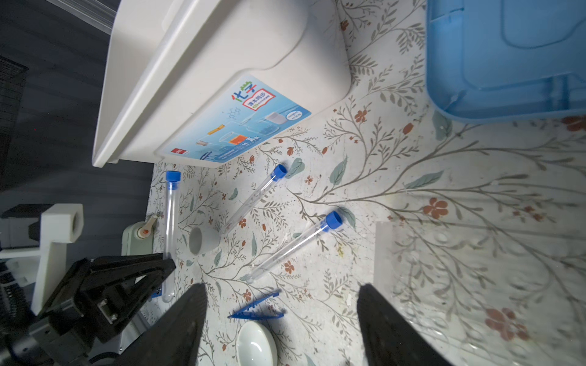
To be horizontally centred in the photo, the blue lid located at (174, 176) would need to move right.
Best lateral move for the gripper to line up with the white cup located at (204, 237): left.
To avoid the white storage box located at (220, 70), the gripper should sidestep right.
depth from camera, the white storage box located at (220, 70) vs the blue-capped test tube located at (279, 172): closer
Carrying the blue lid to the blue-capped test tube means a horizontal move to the right in the frame.
